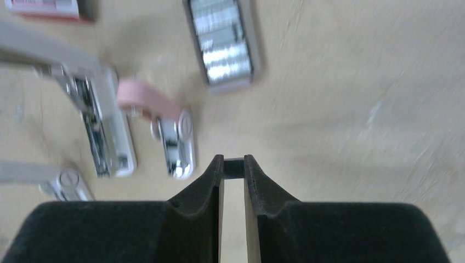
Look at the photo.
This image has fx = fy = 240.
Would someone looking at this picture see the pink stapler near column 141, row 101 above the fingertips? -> yes
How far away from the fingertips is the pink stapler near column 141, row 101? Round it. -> 7 centimetres
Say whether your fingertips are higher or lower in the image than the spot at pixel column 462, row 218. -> higher
